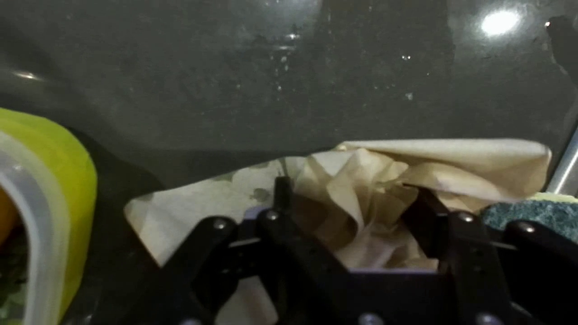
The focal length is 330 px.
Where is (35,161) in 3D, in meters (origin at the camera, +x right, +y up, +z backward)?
(-0.078, 0.000, -0.102)

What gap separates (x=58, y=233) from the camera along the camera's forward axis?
106 mm

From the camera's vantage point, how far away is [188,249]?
101mm

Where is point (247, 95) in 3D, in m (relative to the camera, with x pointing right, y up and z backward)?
(-0.021, 0.034, -0.166)

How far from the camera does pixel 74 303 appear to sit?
0.589 ft

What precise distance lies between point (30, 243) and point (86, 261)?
8.9 cm

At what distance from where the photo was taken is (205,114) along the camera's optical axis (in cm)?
16.5

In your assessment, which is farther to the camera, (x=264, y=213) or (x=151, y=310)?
(x=264, y=213)

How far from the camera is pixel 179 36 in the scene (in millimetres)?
153

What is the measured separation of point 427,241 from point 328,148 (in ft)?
0.226

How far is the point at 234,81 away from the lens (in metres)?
0.163

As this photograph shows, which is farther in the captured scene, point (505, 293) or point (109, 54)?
point (109, 54)

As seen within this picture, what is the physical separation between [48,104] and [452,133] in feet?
0.683

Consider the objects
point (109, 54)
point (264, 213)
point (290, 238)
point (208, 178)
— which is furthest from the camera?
point (208, 178)

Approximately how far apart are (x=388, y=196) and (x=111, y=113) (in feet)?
0.445

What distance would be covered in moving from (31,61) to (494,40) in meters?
0.228

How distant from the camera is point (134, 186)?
0.168m

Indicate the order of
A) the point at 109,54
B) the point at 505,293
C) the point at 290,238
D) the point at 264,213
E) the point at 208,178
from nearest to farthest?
the point at 505,293, the point at 290,238, the point at 264,213, the point at 109,54, the point at 208,178

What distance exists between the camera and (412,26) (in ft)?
0.560

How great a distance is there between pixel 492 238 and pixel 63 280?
15.3 cm

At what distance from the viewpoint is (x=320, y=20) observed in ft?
0.532

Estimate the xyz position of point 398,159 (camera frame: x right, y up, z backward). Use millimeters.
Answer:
(51, 2, -153)

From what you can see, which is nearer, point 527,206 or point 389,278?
point 389,278
